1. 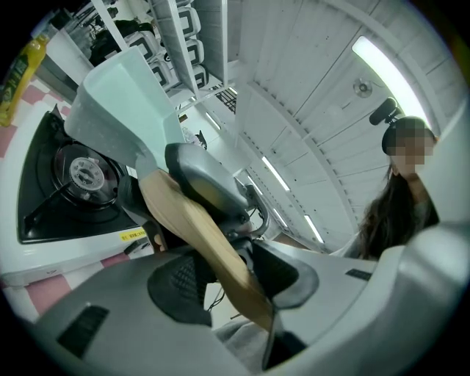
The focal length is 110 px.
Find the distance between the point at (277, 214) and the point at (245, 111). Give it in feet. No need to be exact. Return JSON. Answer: {"answer_ft": 15}
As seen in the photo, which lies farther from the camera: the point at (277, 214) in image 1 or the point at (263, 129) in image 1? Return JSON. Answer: {"answer": "point at (277, 214) in image 1"}
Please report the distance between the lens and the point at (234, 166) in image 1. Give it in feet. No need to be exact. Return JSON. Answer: {"answer_ft": 16}
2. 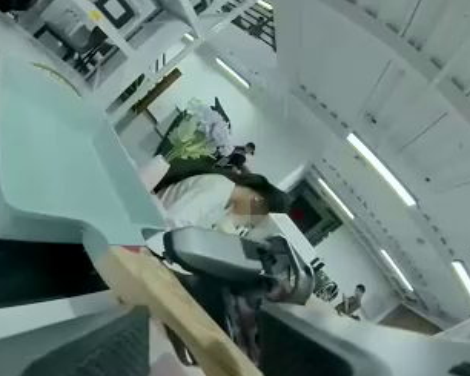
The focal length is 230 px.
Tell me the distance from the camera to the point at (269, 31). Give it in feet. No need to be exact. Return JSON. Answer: {"answer_ft": 14}
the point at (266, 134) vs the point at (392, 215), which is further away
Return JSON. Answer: {"answer": "point at (266, 134)"}
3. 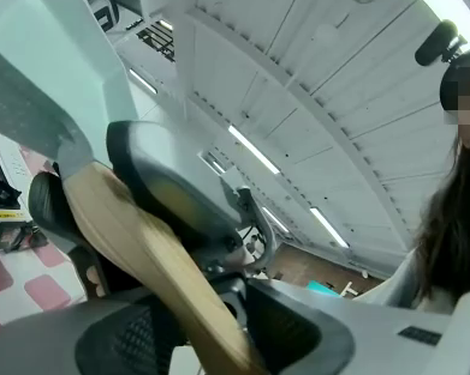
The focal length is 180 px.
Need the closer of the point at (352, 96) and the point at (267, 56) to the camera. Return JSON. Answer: {"answer": "point at (352, 96)"}
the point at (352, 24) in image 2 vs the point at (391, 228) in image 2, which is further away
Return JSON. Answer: {"answer": "point at (391, 228) in image 2"}
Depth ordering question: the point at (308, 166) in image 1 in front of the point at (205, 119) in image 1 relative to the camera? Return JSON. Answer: {"answer": true}
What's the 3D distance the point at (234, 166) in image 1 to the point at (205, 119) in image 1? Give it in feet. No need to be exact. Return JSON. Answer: {"answer_ft": 9}
